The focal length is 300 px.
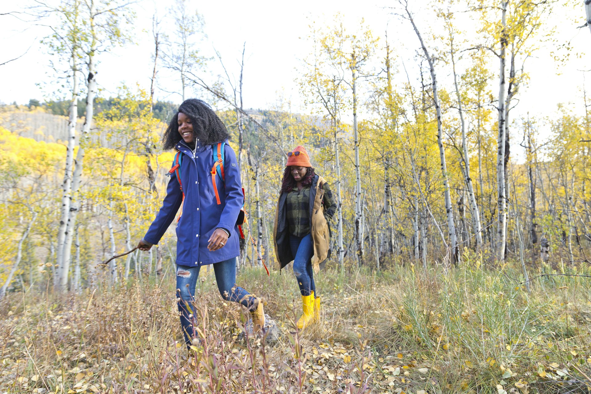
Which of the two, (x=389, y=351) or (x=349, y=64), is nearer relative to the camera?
(x=389, y=351)

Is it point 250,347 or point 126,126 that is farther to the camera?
point 126,126

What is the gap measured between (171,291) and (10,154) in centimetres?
2197

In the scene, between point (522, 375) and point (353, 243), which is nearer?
point (522, 375)

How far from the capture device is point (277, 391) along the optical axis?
3.69 ft

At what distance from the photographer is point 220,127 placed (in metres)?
2.57

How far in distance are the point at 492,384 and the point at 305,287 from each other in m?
1.82

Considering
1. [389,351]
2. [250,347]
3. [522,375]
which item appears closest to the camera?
[250,347]

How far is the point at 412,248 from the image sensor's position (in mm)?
16266

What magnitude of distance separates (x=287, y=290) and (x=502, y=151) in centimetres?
598

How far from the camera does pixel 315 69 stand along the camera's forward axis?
9.37m

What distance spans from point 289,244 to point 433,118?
1059 cm

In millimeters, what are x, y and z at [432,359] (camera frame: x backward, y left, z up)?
(-2307, -1056, -1245)

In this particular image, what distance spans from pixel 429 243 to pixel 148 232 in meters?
16.4

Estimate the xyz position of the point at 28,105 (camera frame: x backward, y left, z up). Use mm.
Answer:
(-13289, 11833, 4040)

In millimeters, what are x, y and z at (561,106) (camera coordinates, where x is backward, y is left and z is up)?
(-18641, -16503, 5648)

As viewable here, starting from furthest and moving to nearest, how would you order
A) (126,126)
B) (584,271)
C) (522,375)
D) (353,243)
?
(353,243), (126,126), (584,271), (522,375)

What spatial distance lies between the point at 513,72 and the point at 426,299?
24.3 ft

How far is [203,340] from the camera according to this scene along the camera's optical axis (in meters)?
1.10

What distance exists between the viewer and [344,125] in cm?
909

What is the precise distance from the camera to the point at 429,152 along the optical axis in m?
9.72

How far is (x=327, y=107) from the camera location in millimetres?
9164

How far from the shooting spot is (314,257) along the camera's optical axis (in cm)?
330
